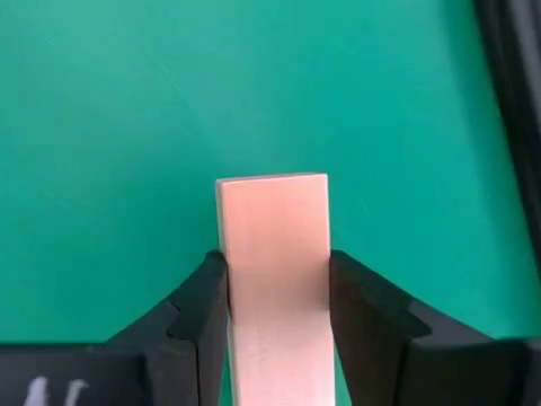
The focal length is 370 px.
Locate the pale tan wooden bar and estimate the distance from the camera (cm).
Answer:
[274, 271], 9.8 cm

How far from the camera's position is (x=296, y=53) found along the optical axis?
149 millimetres

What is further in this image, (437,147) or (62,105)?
(437,147)

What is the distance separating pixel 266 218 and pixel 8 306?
0.341ft

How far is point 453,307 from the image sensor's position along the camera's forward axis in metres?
0.17

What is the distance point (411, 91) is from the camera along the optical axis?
0.534 feet

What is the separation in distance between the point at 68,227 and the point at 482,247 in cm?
17.8

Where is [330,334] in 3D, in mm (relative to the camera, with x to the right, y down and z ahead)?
(16, 36, 103)

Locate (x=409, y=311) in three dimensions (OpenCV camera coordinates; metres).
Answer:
(0.026, 0.020, 0.070)

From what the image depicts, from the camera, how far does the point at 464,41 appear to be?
168mm

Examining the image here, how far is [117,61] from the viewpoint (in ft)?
0.43

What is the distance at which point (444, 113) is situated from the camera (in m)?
0.17

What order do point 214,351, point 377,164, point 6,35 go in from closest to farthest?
1. point 214,351
2. point 6,35
3. point 377,164

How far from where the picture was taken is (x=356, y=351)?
0.263 feet

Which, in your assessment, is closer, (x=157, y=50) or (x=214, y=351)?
(x=214, y=351)

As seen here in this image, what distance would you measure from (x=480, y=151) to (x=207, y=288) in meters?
0.15

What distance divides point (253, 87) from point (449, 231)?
107 millimetres

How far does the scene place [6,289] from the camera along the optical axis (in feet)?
0.40
